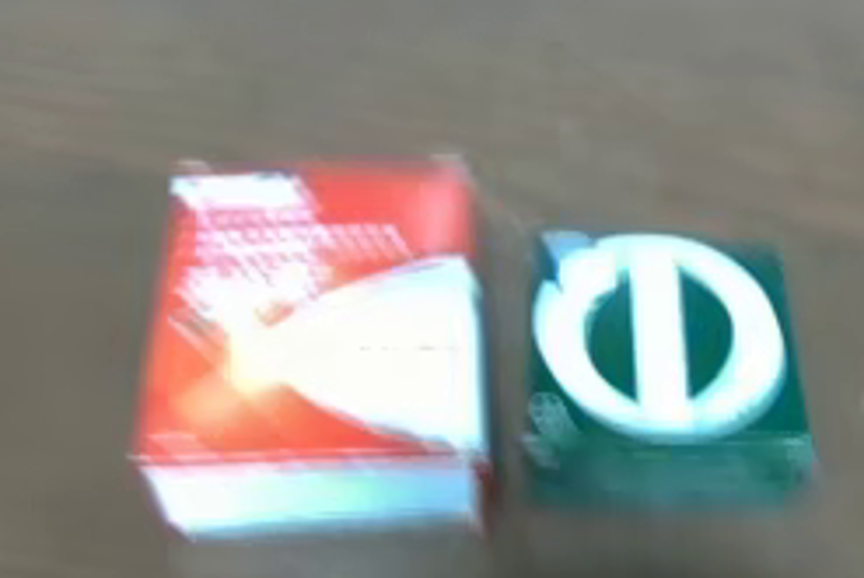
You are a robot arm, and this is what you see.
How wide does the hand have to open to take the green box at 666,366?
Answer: 6.0cm.
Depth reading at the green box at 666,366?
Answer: 25.4cm.
